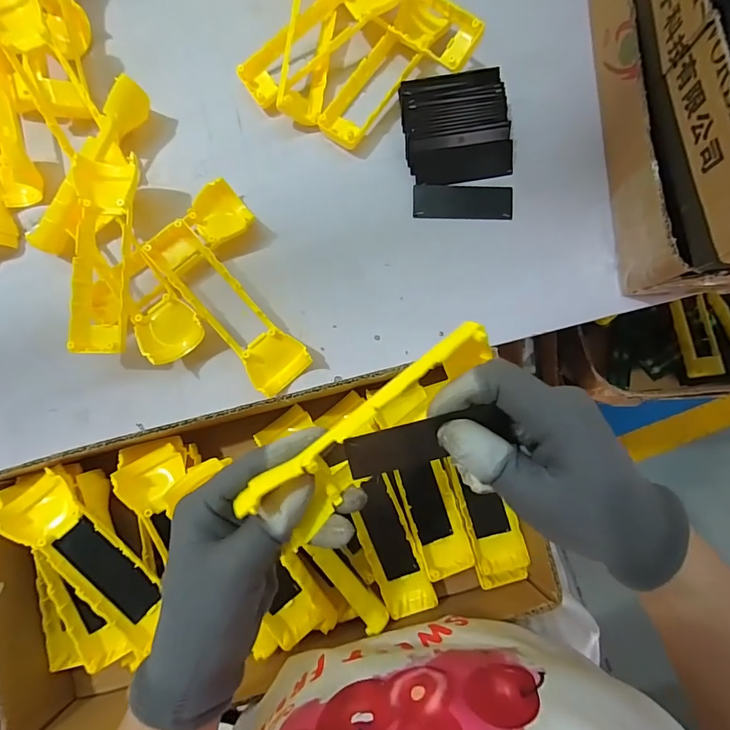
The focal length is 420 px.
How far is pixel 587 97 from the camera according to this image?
0.402m

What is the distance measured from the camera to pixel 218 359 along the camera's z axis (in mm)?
376

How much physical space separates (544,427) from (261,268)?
0.280m

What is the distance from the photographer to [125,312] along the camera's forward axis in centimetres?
33.6

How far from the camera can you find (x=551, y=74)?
1.328ft

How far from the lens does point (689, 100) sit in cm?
29.1

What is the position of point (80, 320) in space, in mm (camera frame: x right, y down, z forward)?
(-232, -37, 338)

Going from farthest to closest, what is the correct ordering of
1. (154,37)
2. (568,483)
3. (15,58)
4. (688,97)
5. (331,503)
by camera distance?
1. (154,37)
2. (15,58)
3. (688,97)
4. (331,503)
5. (568,483)

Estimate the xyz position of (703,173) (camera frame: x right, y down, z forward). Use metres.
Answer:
(0.232, -0.132, 0.289)

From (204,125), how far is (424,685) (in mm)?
467

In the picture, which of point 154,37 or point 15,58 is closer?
point 15,58

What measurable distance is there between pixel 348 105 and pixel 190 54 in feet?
0.536

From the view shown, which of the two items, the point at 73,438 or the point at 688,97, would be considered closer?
the point at 688,97

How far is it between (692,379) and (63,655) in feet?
2.521

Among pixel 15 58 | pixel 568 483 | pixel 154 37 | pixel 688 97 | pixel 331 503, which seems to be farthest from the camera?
pixel 154 37

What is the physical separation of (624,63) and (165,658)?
20.59 inches

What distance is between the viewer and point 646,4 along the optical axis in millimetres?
317

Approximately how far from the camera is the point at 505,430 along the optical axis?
0.218 m

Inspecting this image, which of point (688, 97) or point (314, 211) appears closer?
point (688, 97)

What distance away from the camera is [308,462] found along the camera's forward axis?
21.8 cm

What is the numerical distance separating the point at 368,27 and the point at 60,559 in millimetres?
536

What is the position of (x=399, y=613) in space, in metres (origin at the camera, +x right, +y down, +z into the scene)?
(0.029, 0.207, 0.363)

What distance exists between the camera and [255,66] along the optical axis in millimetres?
378
